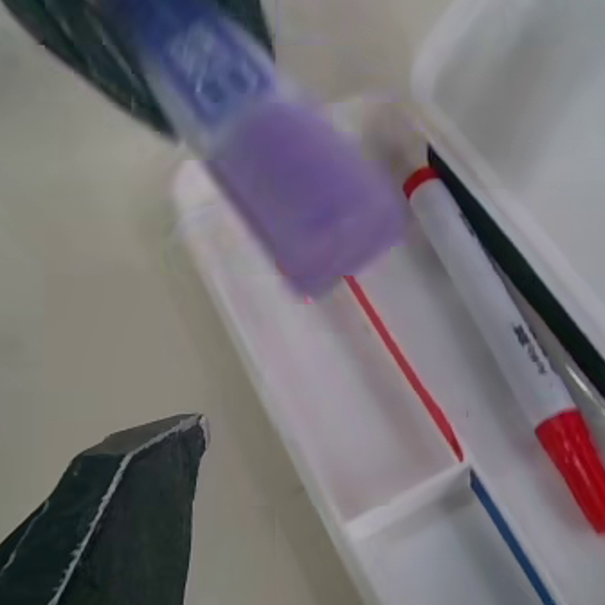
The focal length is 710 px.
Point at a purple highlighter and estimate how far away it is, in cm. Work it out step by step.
Location: (325, 209)
Opposite edges: (193, 147), (283, 79)
Span in the image = √((283 − 193)² + (147 − 79)²) = 113 px
Actual span ≈ 2.3 cm
Depth = focal length × actual span / span in the image = 710 × 2.3 / 113 = 14.5 cm
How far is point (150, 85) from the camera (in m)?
0.153
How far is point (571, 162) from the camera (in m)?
0.216
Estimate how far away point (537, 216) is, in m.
0.224
